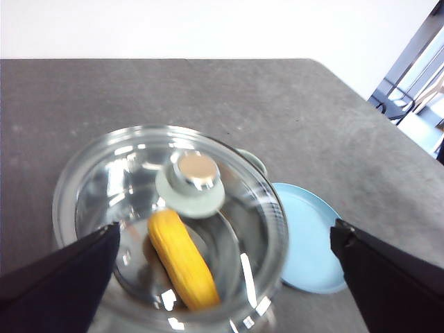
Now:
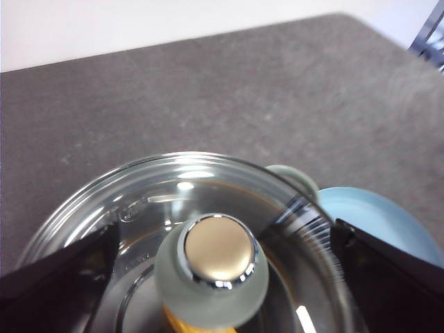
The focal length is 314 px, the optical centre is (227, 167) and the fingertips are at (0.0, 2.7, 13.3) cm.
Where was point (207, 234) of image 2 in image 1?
[191, 161]
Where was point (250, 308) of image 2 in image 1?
[210, 208]
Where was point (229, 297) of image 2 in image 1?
[199, 200]
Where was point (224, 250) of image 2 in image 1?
[200, 170]
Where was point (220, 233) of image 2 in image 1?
[198, 162]
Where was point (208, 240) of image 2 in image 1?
[191, 164]
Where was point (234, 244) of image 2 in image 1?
[205, 169]
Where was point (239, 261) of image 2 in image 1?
[207, 177]
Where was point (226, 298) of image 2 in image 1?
[197, 201]
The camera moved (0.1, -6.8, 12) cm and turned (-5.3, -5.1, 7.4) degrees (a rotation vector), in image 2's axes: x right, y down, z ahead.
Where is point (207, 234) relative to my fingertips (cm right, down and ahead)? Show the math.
Same point in image 1: (191, 161)
Lens distortion: small
Corrected for the turn = (191, 161) rotated by (5.3, 5.1, -7.4) degrees = (217, 135)
Shift in y = 135 - 234 = -99 px
Pixels from centre = 135 - 167 = -32 px
Depth = (focal length * move down - pixels from centre * move ahead) / shift = (314 * (-6.8) - (-32) * 12) / (-99) = (-2135.2 - (-384)) / (-99) = -1751.2 / (-99) = 17.7 cm
Right of the camera = (x - centre x) * depth / focal length = (207 - 227) * 17.7 / 314 = -1.1 cm
Down from the camera = (y - centre y) * depth / focal length = (234 - 167) * 17.7 / 314 = 3.8 cm
From the fingertips = (right, down, depth) - fingertips = (-1.1, 3.8, 17.7) - (0.0, 2.7, 13.3) = (-1.1, 1.1, 4.4) cm
Between the fingers? no
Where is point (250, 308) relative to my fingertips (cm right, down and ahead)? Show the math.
Same point in image 1: (210, 208)
Lens distortion: small
Corrected for the turn = (210, 208) rotated by (5.3, 5.1, -7.4) degrees = (241, 179)
Shift in y = 179 - 308 = -129 px
Pixels from centre = 179 - 167 = 12 px
Depth = (focal length * move down - pixels from centre * move ahead) / shift = (314 * (-6.8) - 12 * 12) / (-129) = (-2135.2 - 144) / (-129) = -2279.2 / (-129) = 17.7 cm
Right of the camera = (x - centre x) * depth / focal length = (250 - 227) * 17.7 / 314 = 1.3 cm
Down from the camera = (y - centre y) * depth / focal length = (308 - 167) * 17.7 / 314 = 7.9 cm
From the fingertips = (right, down, depth) - fingertips = (1.3, 7.9, 17.7) - (0.0, 2.7, 13.3) = (1.3, 5.2, 4.4) cm
Between the fingers? no
